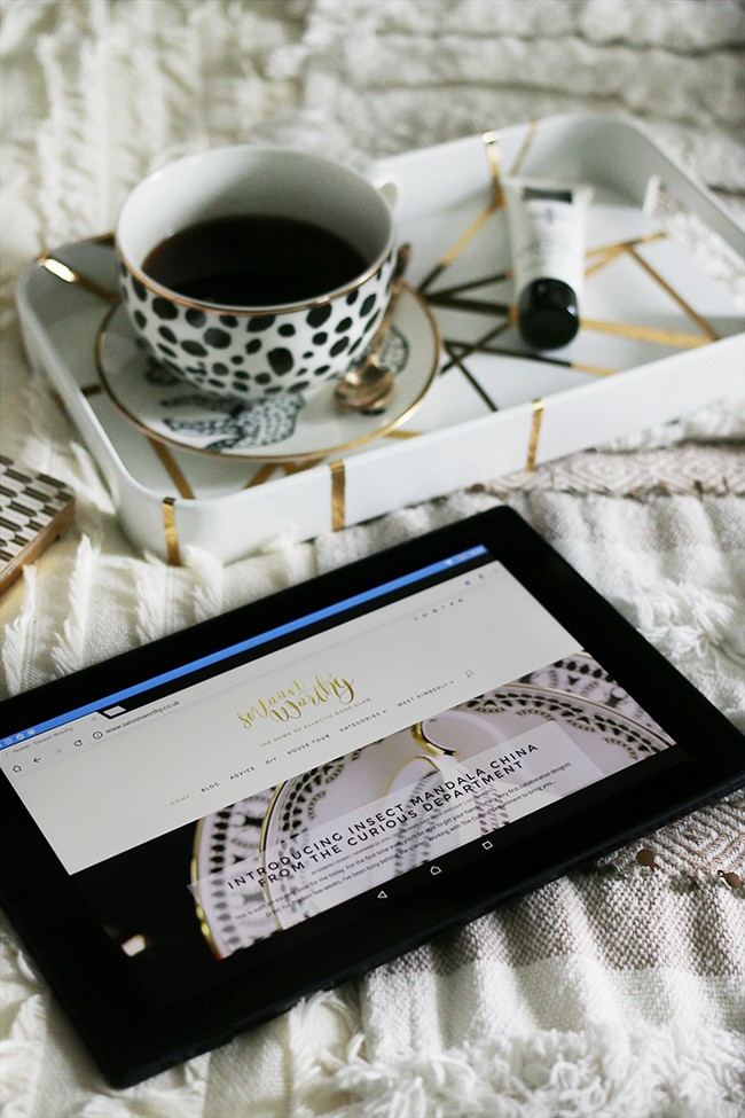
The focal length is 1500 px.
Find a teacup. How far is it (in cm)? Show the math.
Pixel: (253, 322)
Endpoints: (120, 267), (391, 270)
Size in pixels = sqrt((391 - 120)**2 + (270 - 267)**2) = 271 px
Physical size ~ 11.4 cm
Distance = focal length * physical size / size in pixels = 1500 * 11.4 / 271 = 63.1 cm
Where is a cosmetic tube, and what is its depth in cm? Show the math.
Pixel: (547, 258)
Endpoints: (546, 182), (549, 349)
Size in pixels = sqrt((549 - 546)**2 + (349 - 182)**2) = 167 px
Physical size ~ 7.8 cm
Distance = focal length * physical size / size in pixels = 1500 * 7.8 / 167 = 70.1 cm
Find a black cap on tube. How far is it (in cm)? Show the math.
Pixel: (548, 314)
Endpoints: (547, 349), (548, 279)
Size in pixels = sqrt((548 - 547)**2 + (349 - 279)**2) = 70 px
Physical size ~ 3.2 cm
Distance = focal length * physical size / size in pixels = 1500 * 3.2 / 70 = 68.6 cm
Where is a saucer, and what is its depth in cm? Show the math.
Pixel: (268, 415)
Endpoints: (114, 401), (430, 384)
Size in pixels = sqrt((430 - 114)**2 + (401 - 384)**2) = 316 px
Physical size ~ 13.8 cm
Distance = focal length * physical size / size in pixels = 1500 * 13.8 / 316 = 65.5 cm
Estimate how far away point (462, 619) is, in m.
0.586
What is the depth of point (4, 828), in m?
0.523
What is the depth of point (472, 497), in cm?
65.1
